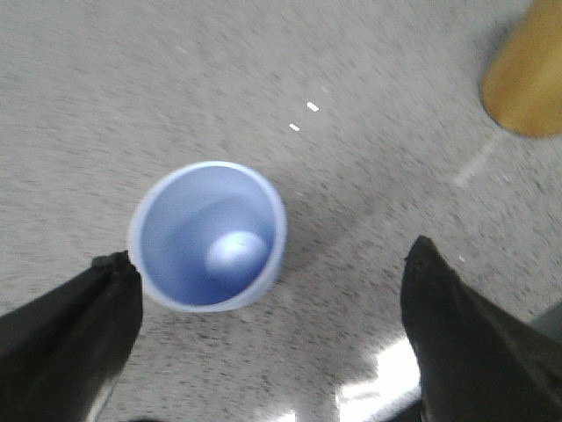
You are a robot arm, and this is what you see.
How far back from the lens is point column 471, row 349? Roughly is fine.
80 millimeters
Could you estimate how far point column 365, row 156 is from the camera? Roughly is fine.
332 millimeters
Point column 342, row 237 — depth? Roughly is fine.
314 millimeters
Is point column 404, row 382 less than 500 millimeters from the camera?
Yes
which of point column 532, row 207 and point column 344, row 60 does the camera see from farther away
Point column 344, row 60
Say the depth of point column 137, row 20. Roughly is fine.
393 millimeters
